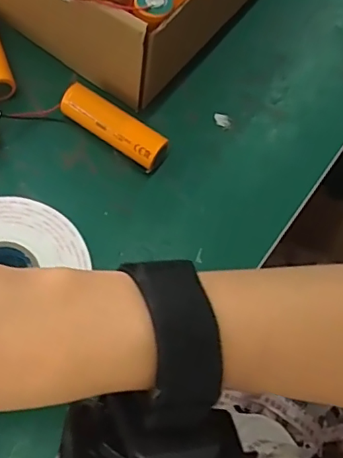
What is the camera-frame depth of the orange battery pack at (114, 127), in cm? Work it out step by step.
Edges: (65, 90), (163, 159)
Physical size across the line of sight ≈ 7.5 cm
Size in pixels = √((163 − 65)² + (159 − 90)²) = 120 px
Focal length ≈ 520 px
Depth = focal length × physical size / size in pixels = 520 × 7.5 / 120 = 32.5 cm
